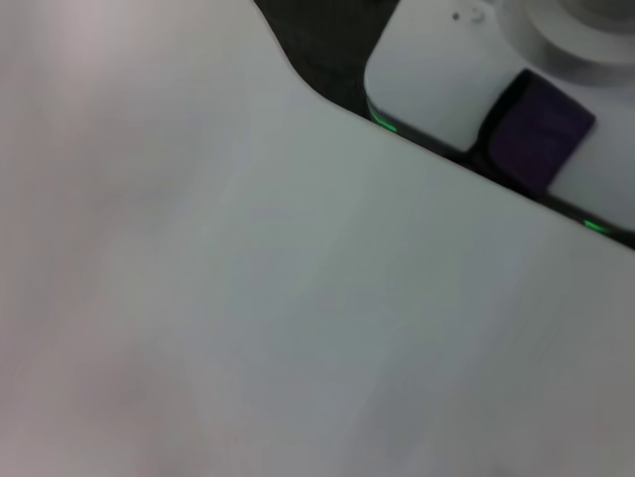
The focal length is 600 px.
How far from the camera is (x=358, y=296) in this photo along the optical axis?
0.243 meters

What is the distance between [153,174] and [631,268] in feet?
0.629

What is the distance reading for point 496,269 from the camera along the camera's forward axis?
235 millimetres

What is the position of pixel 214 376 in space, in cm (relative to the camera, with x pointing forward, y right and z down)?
(25.2, -4.0, 5.6)

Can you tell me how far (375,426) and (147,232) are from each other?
0.405 ft

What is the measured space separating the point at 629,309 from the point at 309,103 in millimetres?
146

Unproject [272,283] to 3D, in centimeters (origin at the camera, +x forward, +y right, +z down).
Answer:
(24.8, -1.6, 1.8)

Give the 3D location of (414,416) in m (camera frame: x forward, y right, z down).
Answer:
(0.240, 0.041, 0.069)

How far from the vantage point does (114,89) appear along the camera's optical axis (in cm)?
25.8

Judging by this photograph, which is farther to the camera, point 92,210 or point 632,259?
point 92,210

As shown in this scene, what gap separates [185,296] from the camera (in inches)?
9.98

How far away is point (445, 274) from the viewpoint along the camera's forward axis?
238 mm

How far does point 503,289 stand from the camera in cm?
23.5

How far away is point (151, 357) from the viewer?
0.256 meters

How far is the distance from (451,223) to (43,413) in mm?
190

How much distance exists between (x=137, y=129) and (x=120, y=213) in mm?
36

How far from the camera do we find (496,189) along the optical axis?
0.235 metres

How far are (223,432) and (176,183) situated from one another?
4.16 inches

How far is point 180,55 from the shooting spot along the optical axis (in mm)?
254
